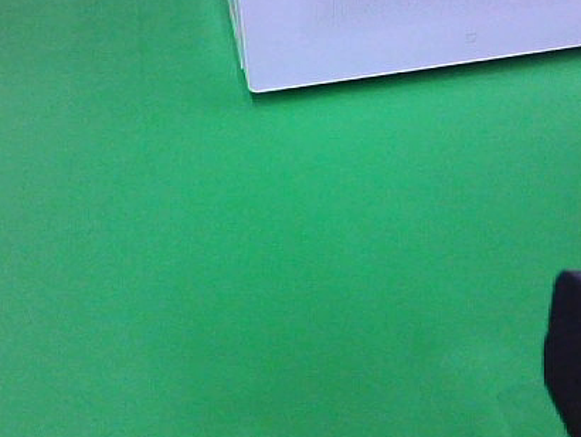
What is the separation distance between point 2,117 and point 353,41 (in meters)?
0.285

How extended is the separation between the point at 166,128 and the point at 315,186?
13.0cm

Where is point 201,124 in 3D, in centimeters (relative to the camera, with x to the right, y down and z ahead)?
(-6.9, -7.3, 53.6)

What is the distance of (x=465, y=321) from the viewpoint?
424 millimetres

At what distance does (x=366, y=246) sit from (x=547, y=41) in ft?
0.774

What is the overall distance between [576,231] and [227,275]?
0.736ft

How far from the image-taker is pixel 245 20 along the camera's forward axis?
47.7 cm

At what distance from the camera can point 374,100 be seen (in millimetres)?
544

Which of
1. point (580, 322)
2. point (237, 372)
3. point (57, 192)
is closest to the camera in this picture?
point (580, 322)

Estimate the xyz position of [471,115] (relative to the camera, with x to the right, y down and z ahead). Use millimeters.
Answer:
(136, -78, 528)

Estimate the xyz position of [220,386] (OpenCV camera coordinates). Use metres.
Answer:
(-0.039, 0.093, 0.404)

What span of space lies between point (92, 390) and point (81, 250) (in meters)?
0.100

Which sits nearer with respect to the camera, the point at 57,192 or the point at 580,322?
the point at 580,322

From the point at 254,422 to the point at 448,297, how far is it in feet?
0.450

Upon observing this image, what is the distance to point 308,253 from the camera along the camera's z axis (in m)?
0.457

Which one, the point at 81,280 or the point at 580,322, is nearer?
the point at 580,322

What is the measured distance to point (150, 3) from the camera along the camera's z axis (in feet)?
2.096

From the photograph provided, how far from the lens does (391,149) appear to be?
1.674 feet

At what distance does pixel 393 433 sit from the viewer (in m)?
0.385

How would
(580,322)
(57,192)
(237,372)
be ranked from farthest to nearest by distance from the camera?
1. (57,192)
2. (237,372)
3. (580,322)

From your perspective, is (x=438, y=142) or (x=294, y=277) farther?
(x=438, y=142)

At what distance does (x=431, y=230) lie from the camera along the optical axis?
465mm

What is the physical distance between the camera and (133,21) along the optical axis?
623 mm
